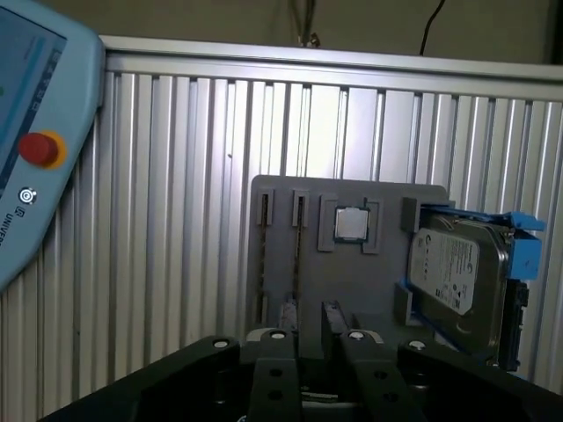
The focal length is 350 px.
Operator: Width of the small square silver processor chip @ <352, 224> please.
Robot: Approximately 3.4 cm.
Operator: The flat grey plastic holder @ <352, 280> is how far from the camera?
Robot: About 37.4 cm.
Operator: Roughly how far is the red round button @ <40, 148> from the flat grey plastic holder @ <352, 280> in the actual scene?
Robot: My estimate is 33.1 cm.
